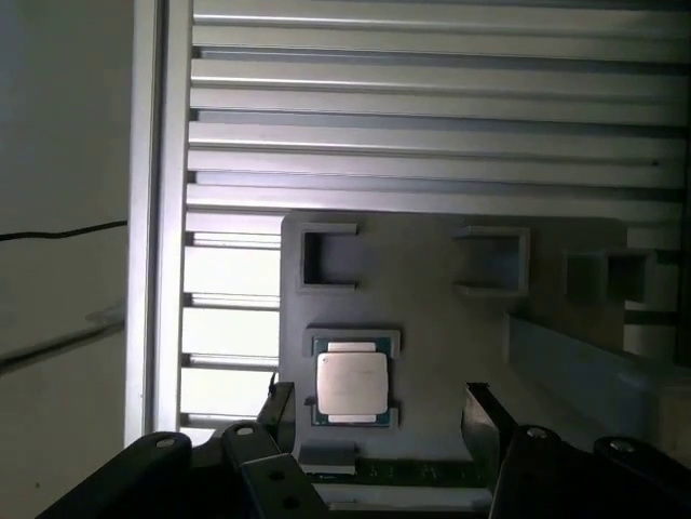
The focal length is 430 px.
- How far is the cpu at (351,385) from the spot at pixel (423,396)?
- approximately 49 millimetres
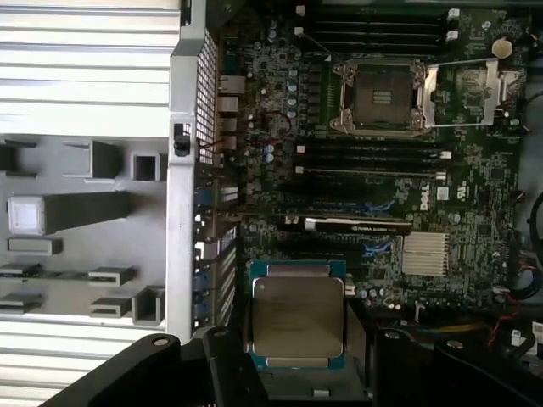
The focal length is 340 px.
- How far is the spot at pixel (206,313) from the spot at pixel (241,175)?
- approximately 155 millimetres
